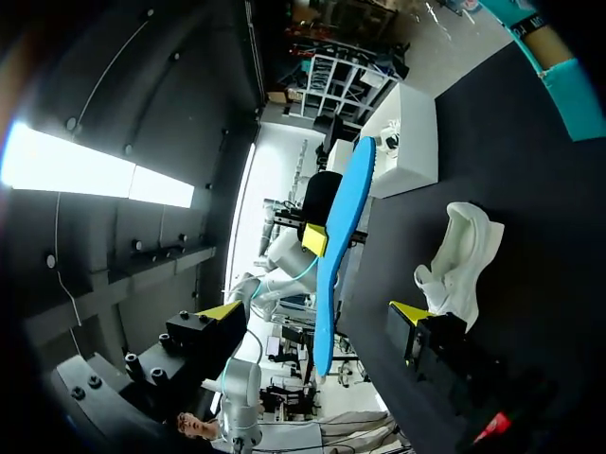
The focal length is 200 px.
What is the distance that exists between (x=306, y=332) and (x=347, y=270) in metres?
1.351

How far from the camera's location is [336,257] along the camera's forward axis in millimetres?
160

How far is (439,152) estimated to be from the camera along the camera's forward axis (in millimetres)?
455

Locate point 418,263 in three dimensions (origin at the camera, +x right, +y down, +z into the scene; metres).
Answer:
(0.282, 0.085, 0.497)

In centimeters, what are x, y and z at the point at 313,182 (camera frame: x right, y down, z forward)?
(-0.5, -7.6, 29.0)

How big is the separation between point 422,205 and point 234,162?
4.884 metres

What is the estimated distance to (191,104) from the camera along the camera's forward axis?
244.5cm

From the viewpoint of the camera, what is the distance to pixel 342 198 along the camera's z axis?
18.7 cm

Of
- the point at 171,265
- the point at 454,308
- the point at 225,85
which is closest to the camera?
the point at 454,308

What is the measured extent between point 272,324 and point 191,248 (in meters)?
2.862

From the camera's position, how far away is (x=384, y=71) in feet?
7.454

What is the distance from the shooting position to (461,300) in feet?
0.849

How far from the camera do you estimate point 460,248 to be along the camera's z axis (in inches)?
12.48

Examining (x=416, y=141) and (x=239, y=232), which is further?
(x=239, y=232)

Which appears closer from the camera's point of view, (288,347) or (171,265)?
(171,265)

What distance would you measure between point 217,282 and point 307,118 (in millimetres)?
4813

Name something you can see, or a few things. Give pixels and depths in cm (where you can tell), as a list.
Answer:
- insole [342, 228]: 16.4 cm
- shoe [459, 259]

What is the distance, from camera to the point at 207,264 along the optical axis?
179.14 inches
